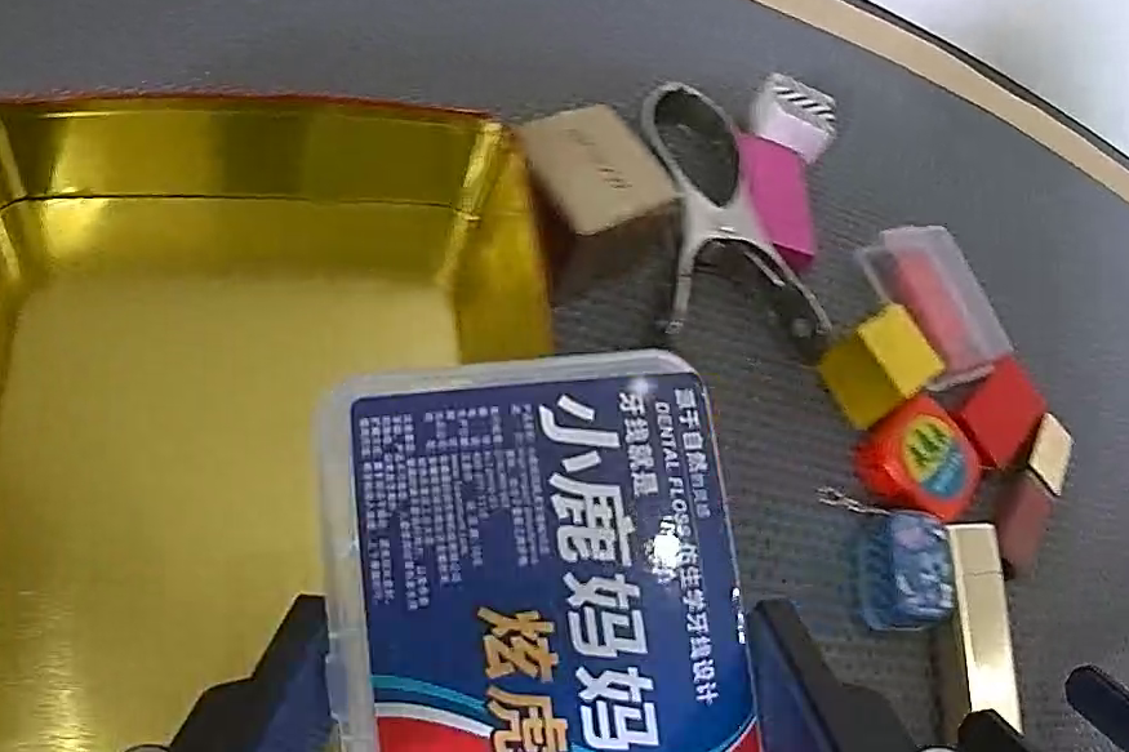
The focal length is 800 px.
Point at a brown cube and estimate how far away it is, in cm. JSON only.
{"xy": [601, 183], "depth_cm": 24.0}
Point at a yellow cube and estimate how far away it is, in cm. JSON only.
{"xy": [888, 359], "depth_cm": 26.1}
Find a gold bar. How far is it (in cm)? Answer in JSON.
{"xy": [974, 655], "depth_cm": 23.2}
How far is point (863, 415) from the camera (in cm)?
27.3
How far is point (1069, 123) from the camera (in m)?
0.518
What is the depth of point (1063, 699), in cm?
26.2
